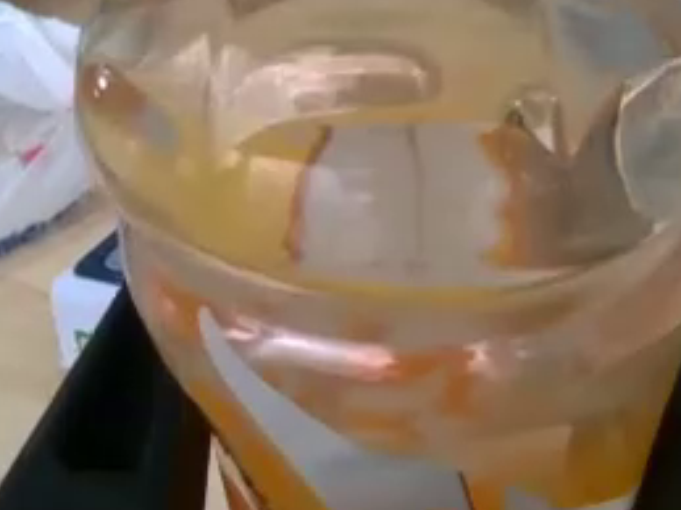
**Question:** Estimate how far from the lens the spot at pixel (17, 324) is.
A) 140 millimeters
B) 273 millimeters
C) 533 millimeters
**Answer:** C

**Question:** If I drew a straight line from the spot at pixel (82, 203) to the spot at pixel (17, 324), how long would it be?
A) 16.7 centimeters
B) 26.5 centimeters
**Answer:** A

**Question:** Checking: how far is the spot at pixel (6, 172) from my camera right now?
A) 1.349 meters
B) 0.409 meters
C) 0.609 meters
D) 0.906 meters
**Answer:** C

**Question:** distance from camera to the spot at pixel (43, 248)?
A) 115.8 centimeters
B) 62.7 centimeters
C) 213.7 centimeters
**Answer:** B

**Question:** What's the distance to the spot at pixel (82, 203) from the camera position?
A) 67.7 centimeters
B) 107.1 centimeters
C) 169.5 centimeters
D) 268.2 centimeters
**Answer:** A

